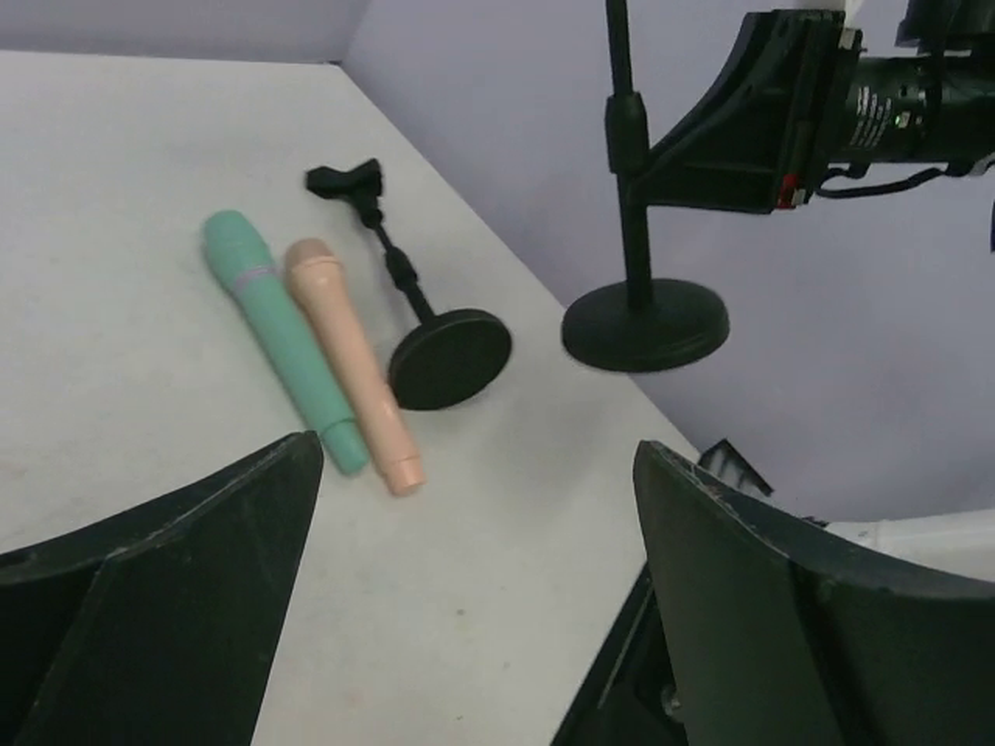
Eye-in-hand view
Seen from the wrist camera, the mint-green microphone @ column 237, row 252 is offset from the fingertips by 19.9 cm left.
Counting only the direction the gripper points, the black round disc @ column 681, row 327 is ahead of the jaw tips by 18.0 cm.
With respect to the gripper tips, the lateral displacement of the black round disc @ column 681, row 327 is 11.6 cm right.
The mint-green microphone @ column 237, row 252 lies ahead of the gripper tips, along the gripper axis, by 29.0 cm.
